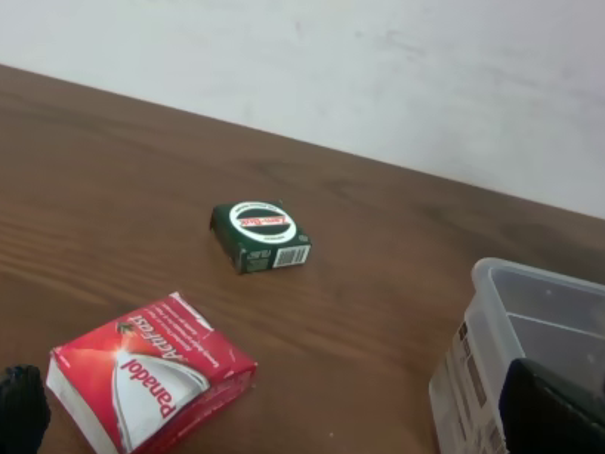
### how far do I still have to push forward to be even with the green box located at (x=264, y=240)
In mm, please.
257 mm

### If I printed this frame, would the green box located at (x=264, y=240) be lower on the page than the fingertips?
no

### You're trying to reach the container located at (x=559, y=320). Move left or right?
right

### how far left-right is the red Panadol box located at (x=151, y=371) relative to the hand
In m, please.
left by 0.055 m

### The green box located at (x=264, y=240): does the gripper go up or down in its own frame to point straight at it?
down

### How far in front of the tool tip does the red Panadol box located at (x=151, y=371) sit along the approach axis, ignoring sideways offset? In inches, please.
4.4 in

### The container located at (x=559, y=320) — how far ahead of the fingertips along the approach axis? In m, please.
0.167 m

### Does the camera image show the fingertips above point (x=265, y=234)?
no

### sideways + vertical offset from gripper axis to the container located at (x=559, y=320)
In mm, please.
right by 185 mm / down by 115 mm

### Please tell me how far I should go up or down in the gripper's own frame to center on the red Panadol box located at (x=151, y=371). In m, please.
down by 0.104 m

